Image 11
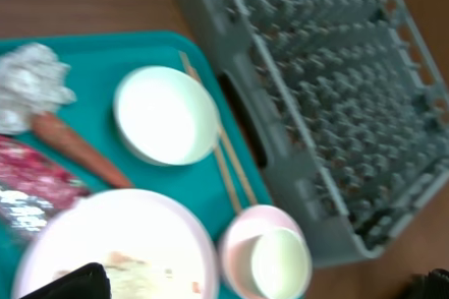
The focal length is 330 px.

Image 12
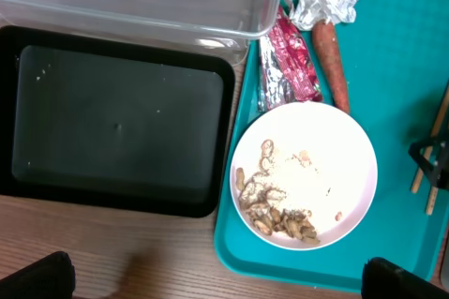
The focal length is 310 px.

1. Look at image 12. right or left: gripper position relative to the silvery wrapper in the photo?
left
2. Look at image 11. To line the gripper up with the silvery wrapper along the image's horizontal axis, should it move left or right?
left
